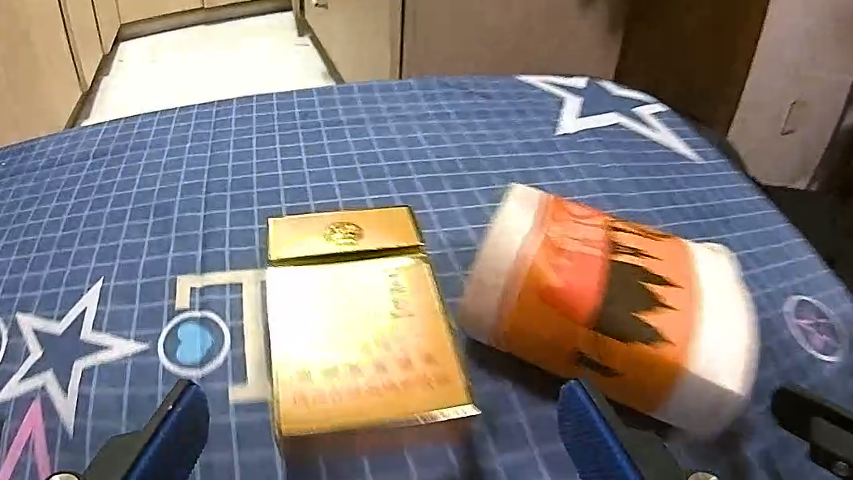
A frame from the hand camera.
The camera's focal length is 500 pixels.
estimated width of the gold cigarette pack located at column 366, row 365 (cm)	5.3
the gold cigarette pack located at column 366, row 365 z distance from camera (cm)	13.5
